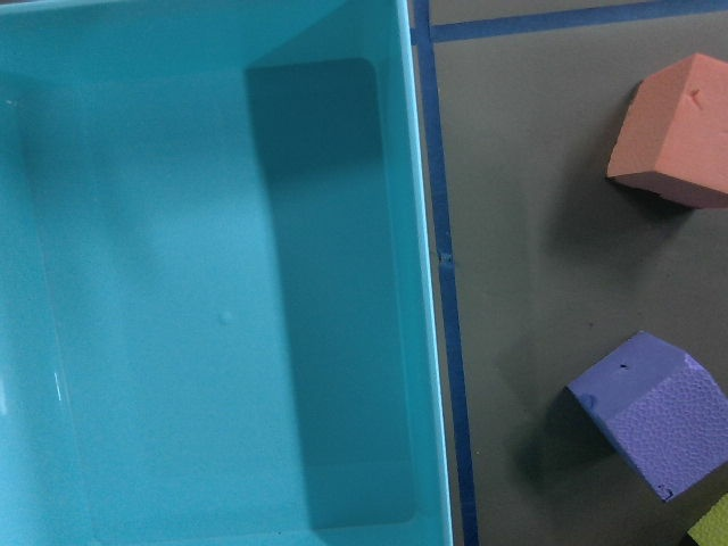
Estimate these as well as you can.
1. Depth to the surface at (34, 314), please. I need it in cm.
approximately 32.6 cm
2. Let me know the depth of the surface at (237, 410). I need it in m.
approximately 0.345 m
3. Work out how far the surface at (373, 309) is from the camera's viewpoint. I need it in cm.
approximately 33.6 cm
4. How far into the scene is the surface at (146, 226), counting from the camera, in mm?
approximately 328 mm
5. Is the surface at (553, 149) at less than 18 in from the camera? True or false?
true
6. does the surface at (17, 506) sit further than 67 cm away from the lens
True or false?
false
